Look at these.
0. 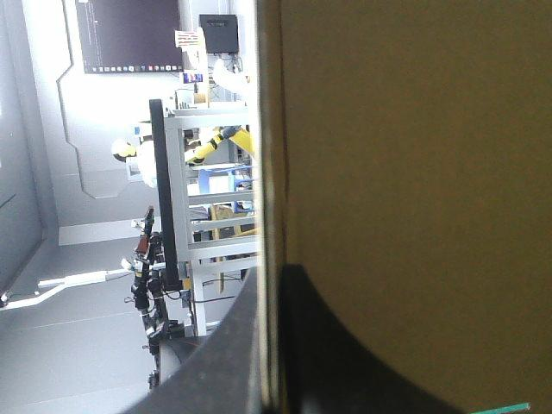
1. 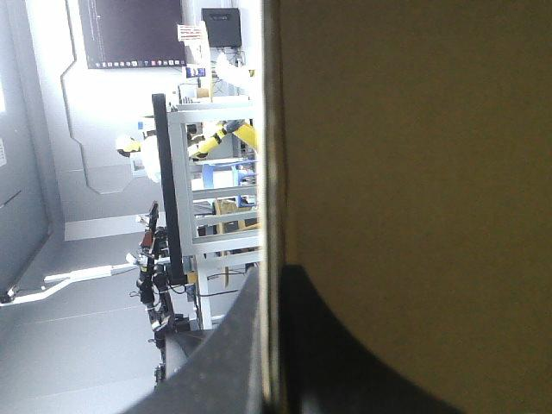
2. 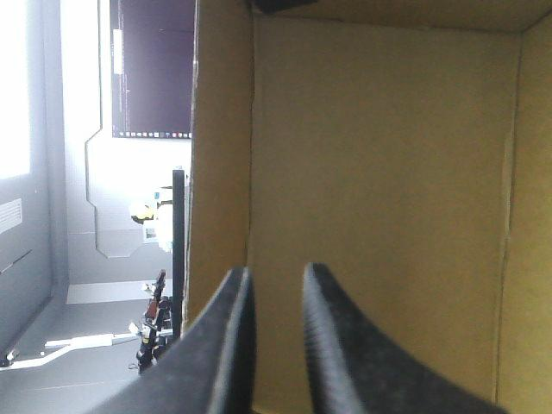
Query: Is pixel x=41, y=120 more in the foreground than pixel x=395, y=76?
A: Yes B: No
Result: B
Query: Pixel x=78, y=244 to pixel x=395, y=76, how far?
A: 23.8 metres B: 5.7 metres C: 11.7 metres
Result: B
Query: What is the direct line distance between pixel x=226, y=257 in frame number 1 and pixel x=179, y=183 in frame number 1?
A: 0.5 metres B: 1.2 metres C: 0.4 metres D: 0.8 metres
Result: C
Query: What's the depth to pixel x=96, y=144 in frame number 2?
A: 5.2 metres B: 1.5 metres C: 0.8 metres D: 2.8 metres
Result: A
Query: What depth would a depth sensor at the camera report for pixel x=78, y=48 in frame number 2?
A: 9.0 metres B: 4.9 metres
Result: B
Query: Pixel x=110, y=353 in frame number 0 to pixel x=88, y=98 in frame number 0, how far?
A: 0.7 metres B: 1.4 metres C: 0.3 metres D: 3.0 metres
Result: D
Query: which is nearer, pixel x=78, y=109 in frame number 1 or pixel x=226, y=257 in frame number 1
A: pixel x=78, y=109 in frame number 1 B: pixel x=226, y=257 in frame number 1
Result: B
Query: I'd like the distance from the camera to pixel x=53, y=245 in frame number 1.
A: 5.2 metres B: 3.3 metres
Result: A
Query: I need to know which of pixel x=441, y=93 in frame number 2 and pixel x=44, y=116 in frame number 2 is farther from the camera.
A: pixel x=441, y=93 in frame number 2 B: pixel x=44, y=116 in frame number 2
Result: B
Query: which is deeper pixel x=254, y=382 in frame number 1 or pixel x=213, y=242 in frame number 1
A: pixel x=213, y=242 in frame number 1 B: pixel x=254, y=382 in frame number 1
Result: A
